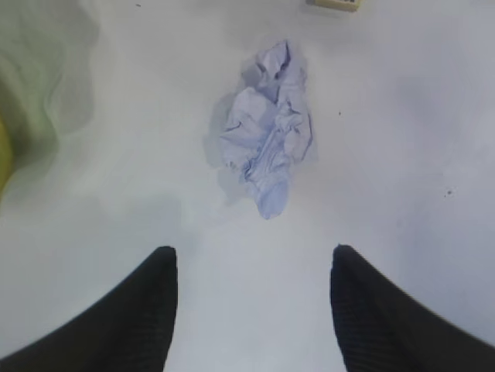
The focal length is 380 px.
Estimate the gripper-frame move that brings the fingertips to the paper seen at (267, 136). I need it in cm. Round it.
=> For the tool tip to get to the paper seen at (267, 136), move it 1 cm to the right, 0 cm up and 15 cm forward.
